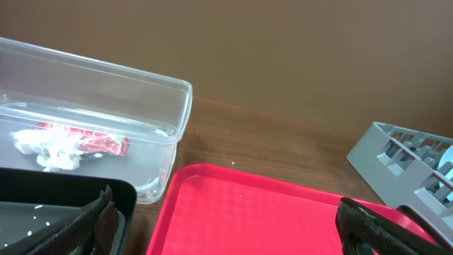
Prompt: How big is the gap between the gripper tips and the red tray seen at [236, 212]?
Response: The red tray seen at [236, 212] lies roughly 0.234 m from the fingertips.

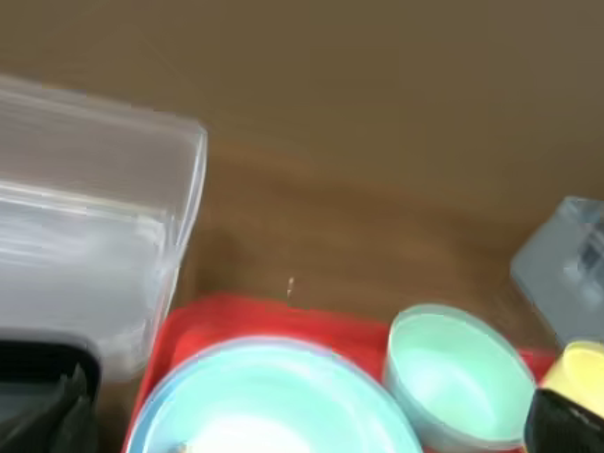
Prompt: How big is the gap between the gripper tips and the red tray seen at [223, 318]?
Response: The red tray seen at [223, 318] lies roughly 0.277 m from the fingertips.

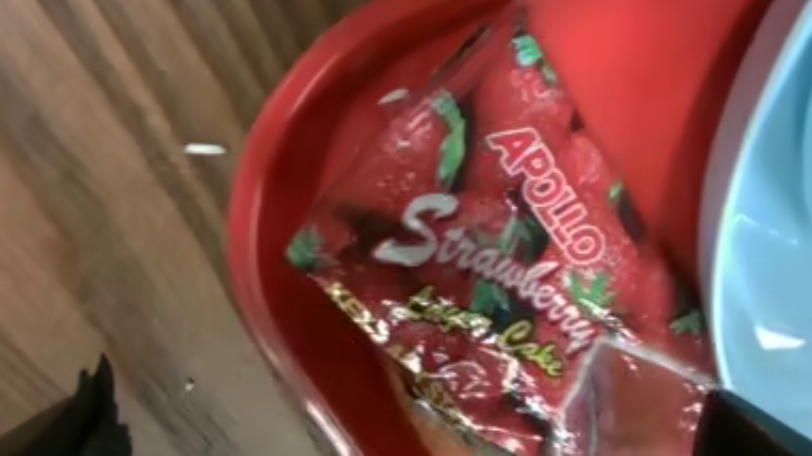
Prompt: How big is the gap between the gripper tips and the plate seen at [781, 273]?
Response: The plate seen at [781, 273] lies roughly 0.099 m from the fingertips.

